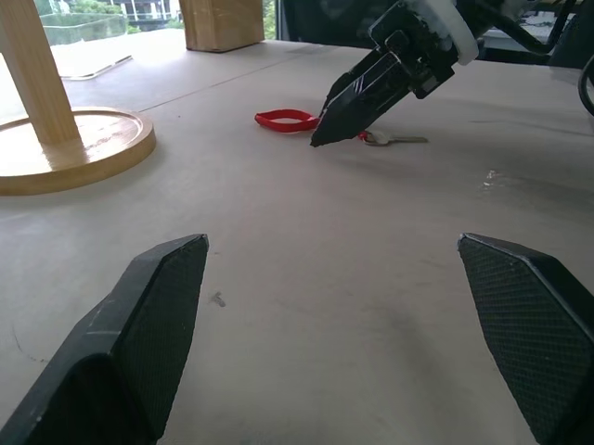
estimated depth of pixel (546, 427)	6.6 cm
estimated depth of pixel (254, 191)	22.4 cm
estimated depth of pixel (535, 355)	7.0 cm
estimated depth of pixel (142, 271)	7.2 cm
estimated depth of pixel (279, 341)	13.0 cm
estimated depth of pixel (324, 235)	18.8 cm
